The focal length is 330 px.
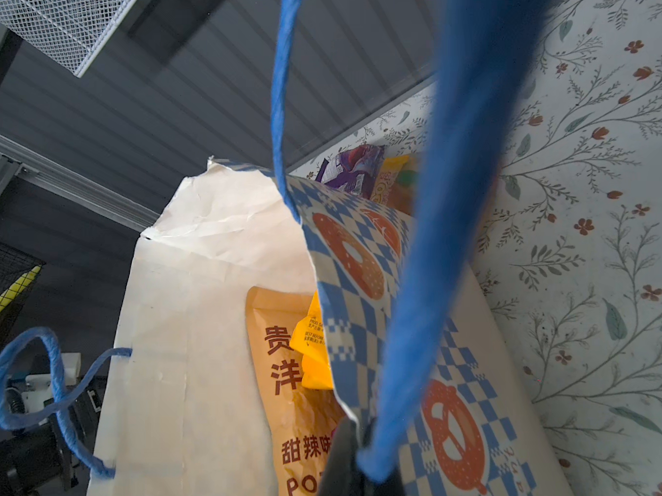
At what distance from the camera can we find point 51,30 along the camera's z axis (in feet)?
1.41

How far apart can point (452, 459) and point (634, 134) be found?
370mm

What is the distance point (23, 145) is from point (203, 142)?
0.38 m

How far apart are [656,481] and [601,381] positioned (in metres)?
0.07

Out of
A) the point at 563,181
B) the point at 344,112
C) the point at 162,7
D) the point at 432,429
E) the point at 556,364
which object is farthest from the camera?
the point at 344,112

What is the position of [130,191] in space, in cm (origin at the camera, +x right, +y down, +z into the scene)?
(-49.6, -13.4, 88.1)

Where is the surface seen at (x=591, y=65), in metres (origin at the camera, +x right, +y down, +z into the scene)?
(0.313, -0.205, 0.365)

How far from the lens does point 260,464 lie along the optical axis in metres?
0.28

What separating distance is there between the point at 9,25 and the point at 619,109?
704mm

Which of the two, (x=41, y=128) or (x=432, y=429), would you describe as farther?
(x=41, y=128)

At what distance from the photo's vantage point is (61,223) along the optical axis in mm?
815

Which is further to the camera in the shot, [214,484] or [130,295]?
[130,295]

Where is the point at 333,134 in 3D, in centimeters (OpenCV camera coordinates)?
(0.8, -22.6, 70.3)

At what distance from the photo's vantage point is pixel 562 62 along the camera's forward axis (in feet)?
1.29

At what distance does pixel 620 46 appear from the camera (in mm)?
351

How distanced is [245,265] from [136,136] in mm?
563

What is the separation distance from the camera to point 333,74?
1.940ft

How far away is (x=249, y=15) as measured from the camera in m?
0.52

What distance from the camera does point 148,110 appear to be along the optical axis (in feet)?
2.22

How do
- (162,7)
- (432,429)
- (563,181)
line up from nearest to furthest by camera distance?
(432,429) < (563,181) < (162,7)

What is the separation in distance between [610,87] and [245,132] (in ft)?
2.01

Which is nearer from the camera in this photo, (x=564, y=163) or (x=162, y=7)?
(x=564, y=163)

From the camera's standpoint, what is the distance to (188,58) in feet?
1.91
